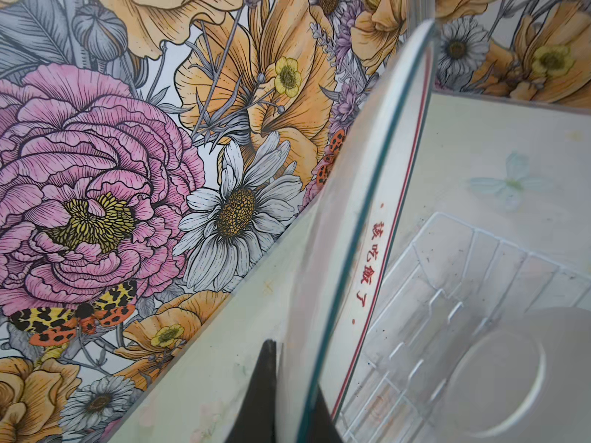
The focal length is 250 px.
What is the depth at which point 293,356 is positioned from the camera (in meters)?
0.08

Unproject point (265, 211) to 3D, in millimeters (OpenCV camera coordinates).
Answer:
(-67, -22, 540)

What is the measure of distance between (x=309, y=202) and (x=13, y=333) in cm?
55.4

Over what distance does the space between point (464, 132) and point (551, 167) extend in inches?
5.84

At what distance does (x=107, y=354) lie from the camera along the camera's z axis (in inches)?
17.84

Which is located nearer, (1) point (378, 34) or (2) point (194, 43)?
(2) point (194, 43)

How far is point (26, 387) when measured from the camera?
0.39m

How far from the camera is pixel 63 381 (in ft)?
1.39

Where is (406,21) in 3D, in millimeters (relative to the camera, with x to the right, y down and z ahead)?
(250, -422, 560)

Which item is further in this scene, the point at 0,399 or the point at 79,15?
the point at 0,399

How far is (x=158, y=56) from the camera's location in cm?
31.0

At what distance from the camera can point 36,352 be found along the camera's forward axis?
1.226 ft

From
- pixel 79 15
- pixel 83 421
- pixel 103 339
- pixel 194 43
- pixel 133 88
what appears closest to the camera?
pixel 79 15

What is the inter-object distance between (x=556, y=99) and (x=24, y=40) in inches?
33.23

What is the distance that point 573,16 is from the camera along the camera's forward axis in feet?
1.36

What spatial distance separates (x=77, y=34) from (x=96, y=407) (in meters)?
0.61

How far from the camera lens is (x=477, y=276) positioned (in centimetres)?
38.9
